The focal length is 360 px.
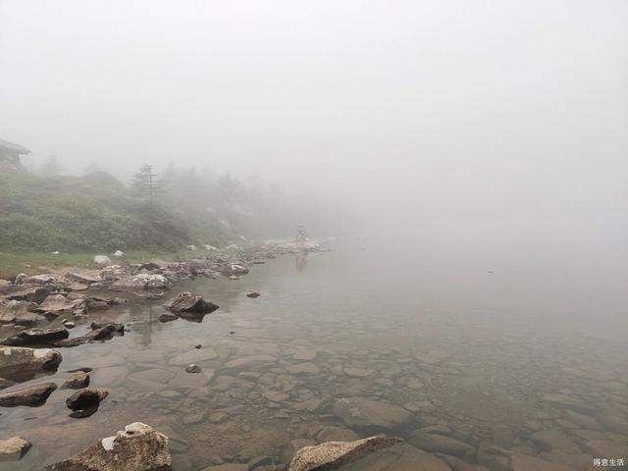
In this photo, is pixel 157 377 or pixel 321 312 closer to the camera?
pixel 157 377

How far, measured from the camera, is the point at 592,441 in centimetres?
730

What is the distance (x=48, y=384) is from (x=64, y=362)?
5.74 feet

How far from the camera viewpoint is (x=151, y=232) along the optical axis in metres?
33.7

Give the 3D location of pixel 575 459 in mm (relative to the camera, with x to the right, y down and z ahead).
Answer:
(4840, 4150, 6602)

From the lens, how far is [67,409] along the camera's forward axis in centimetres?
730

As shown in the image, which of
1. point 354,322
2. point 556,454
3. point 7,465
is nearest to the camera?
point 7,465

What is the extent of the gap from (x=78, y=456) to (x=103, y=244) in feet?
88.4

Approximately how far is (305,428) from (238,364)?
376cm

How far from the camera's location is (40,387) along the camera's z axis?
7.82 meters

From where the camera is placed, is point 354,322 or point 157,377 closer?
point 157,377

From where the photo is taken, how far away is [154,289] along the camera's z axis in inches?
786

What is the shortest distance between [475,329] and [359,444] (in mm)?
11294

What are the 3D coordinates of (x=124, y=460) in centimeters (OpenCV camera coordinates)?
(-286, 339, 537)

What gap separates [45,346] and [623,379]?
57.2 ft

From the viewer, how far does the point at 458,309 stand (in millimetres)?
19516

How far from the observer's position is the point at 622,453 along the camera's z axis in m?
6.88

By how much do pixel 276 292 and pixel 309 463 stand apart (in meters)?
16.2

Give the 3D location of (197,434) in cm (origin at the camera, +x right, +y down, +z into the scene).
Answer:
(-222, 379, 680)

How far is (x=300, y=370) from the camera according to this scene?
1030 centimetres

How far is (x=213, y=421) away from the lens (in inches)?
287

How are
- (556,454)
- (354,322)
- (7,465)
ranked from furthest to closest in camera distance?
1. (354,322)
2. (556,454)
3. (7,465)

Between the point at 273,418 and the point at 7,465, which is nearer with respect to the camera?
the point at 7,465
